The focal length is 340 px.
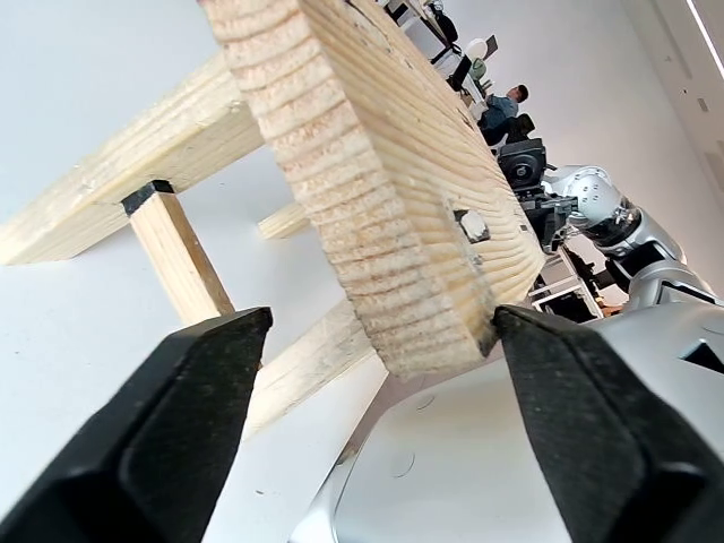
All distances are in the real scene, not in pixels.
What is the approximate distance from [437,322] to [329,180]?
0.04m

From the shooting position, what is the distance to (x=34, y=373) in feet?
0.63

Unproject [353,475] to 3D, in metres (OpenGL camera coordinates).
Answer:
(-0.016, -0.152, -0.285)

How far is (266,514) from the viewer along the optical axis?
26.2cm

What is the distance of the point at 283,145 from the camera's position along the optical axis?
0.08 m

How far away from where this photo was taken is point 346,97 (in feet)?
0.26

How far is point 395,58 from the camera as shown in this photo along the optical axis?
0.13 metres

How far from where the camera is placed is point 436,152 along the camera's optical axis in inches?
5.05

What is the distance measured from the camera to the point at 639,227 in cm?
41.3

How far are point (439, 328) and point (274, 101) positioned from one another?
67 mm

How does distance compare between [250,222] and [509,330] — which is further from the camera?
[250,222]

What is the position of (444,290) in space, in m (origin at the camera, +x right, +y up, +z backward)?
(0.017, 0.001, -0.083)

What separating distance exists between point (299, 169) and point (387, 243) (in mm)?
28

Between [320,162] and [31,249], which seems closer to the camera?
[320,162]

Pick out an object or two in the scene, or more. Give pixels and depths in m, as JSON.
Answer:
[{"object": "crossbar", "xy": [114, 180], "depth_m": 0.149}]

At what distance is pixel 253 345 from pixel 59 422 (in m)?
0.18

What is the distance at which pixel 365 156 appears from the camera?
80mm

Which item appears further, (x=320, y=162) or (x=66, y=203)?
(x=66, y=203)
